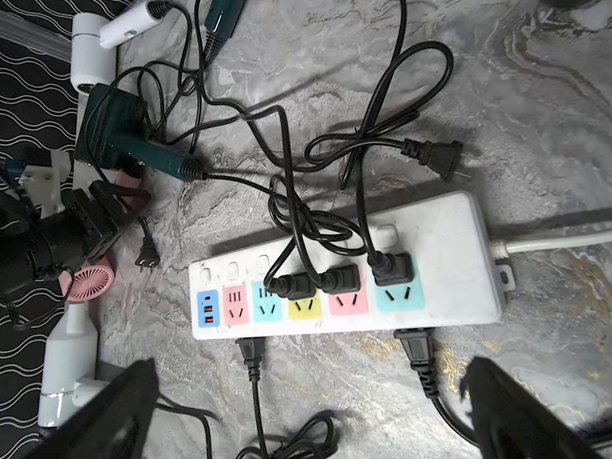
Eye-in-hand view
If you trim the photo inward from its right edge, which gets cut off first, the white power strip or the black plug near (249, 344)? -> the white power strip
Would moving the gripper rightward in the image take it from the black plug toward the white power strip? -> yes
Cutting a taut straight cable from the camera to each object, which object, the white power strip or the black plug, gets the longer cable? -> the black plug
